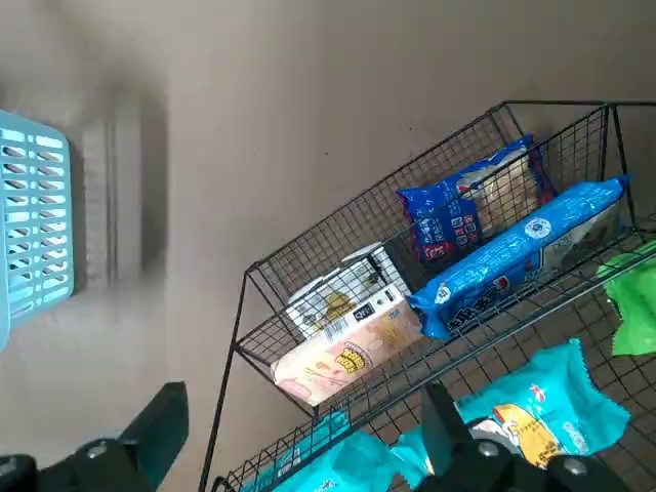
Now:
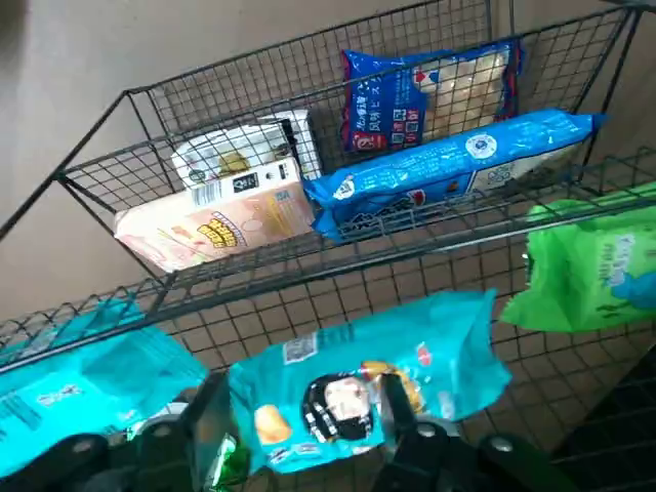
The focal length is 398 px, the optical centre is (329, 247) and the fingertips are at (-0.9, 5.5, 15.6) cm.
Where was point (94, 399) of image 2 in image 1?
[343, 489]
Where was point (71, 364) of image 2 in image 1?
[324, 464]
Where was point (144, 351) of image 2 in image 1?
[359, 449]
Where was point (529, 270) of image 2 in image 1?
[617, 309]
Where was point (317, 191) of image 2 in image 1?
[420, 302]
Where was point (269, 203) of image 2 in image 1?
[385, 323]
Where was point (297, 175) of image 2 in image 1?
[401, 295]
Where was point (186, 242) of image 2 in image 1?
[326, 374]
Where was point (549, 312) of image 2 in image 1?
[649, 335]
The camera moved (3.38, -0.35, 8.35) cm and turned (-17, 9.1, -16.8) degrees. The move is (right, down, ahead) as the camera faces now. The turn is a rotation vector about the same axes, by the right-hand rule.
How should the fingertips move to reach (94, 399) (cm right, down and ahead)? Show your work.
Same point in image 1: (343, 489)
Lens distortion: small
Without the rotation = (343, 489) rotated by (17, -9.1, 16.8) degrees = (234, 338)
Shift in x = 234 − 94 = 140 px
Pixels from centre = 234 − 329 = -95 px
Depth = (focal length × move right − pixels from centre × move ahead) / shift = (398 × 3.38 − (-95) × 8.35) / 140 = (1345.24 − (-793.25)) / 140 = 2138.49 / 140 = 15.3 cm
Right of the camera = (x − centre x) × depth / focal length = (94 − 329) × 15.3 / 398 = -9.0 cm
Down from the camera = (y − centre y) × depth / focal length = (399 − 247) × 15.3 / 398 = 5.8 cm
Offset = (right, down, depth) − fingertips = (-9.0, 5.8, 15.3) − (-0.9, 5.5, 15.6) = (-8.1, 0.3, -0.3) cm
Between the fingers? no
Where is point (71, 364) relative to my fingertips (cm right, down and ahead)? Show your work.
Same point in image 1: (324, 464)
Lens distortion: small
Without the rotation = (324, 464) rotated by (17, -9.1, 16.8) degrees = (223, 315)
Shift in x = 223 − 71 = 152 px
Pixels from centre = 223 − 329 = -106 px
Depth = (focal length × move right − pixels from centre × move ahead) / shift = (398 × 3.38 − (-106) × 8.35) / 152 = (1345.24 − (-885.1)) / 152 = 2230.34 / 152 = 14.7 cm
Right of the camera = (x − centre x) × depth / focal length = (71 − 329) × 14.7 / 398 = -9.5 cm
Down from the camera = (y − centre y) × depth / focal length = (364 − 247) × 14.7 / 398 = 4.3 cm
Offset = (right, down, depth) − fingertips = (-9.5, 4.3, 14.7) − (-0.9, 5.5, 15.6) = (-8.6, -1.2, -0.9) cm
Between the fingers? no
